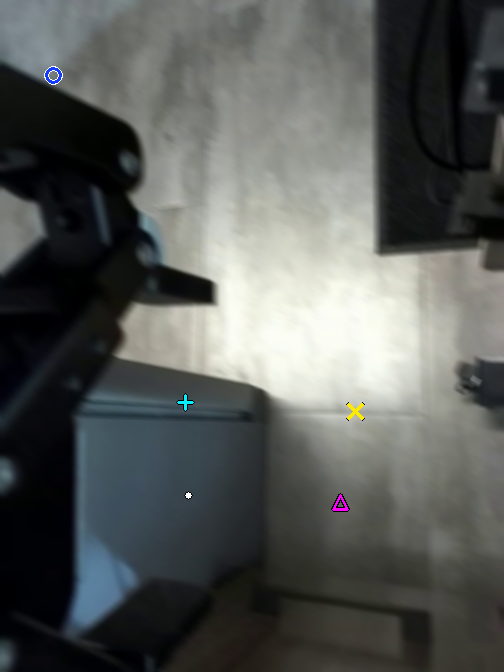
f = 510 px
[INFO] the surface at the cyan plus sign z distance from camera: 706 millimeters
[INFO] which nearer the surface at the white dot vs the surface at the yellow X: the surface at the white dot
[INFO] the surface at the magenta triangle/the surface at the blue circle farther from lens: the surface at the blue circle
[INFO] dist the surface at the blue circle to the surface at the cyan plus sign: 1113 millimeters
